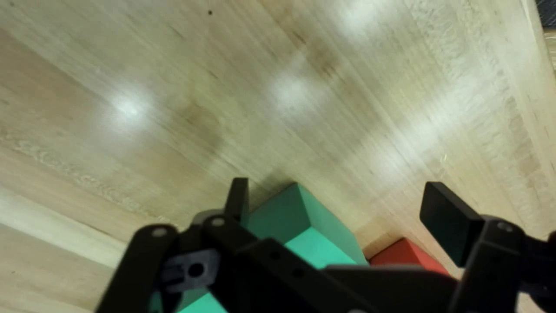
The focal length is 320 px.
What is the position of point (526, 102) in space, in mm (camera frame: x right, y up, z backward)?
(147, 32, -189)

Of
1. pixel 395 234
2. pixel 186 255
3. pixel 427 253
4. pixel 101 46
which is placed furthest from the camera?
pixel 427 253

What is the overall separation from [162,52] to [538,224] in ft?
1.025

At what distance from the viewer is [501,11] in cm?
15.5

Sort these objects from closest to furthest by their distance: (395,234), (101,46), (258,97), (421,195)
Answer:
(101,46) < (258,97) < (421,195) < (395,234)

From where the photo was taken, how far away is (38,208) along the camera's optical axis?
0.591ft

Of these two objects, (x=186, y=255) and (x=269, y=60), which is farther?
(x=269, y=60)

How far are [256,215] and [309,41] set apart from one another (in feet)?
0.356

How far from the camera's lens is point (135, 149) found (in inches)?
6.62

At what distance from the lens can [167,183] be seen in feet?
0.603

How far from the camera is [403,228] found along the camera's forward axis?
243mm

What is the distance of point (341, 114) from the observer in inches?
6.89

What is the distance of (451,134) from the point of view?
195 millimetres

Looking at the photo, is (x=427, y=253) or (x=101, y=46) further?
(x=427, y=253)

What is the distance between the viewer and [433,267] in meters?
0.248

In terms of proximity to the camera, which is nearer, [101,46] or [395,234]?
[101,46]

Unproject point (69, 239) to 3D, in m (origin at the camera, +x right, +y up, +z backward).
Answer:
(-0.130, -0.051, -0.197)

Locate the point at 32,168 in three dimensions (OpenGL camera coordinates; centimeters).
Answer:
(-12.7, -0.6, -16.5)

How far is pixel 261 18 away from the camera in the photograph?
0.140m

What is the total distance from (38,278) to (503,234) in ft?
0.868

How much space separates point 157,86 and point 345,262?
14.4 cm

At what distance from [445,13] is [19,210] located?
247mm

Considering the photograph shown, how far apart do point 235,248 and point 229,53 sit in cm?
9.1
